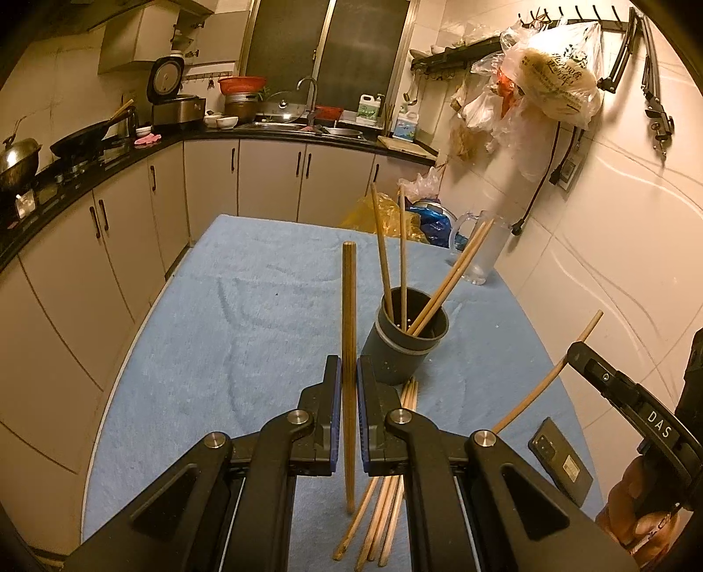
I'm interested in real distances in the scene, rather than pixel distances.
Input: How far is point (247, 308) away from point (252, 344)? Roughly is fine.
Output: around 7 cm
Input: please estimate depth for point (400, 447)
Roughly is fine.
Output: around 7 cm
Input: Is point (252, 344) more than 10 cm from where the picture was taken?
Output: yep
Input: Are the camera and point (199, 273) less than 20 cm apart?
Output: nope
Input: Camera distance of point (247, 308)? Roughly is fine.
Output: around 37 cm
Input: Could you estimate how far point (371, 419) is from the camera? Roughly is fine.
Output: around 8 cm
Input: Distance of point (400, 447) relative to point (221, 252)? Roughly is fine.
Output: around 48 cm
